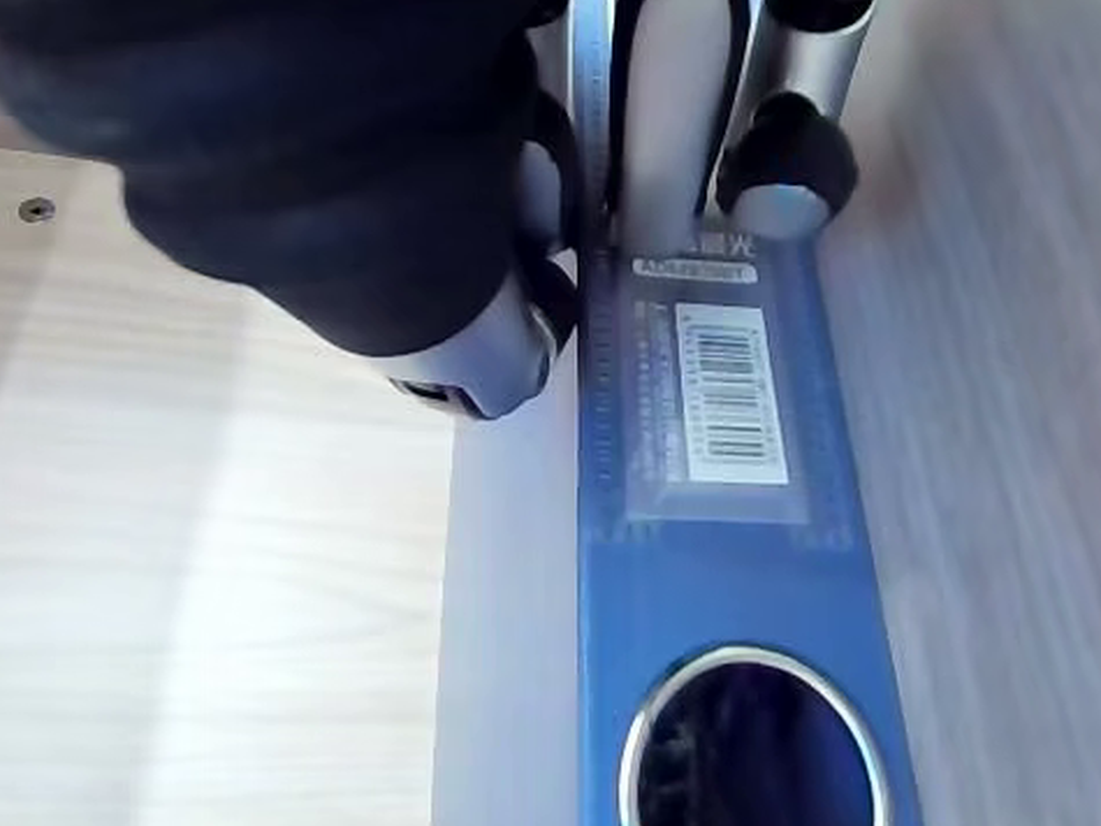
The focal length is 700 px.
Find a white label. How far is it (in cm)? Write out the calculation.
Location: (731, 423)
Endpoints: (724, 308), (738, 481)
Size in the image = √((738 − 724)² + (481 − 308)²) = 174 px
True size ≈ 2.9 cm
Distance = focal length × true size ÷ size in the image = 700 × 2.9 ÷ 174 = 11.7 cm
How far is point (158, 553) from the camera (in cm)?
28.1
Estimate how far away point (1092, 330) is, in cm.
7.4
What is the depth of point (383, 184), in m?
0.065
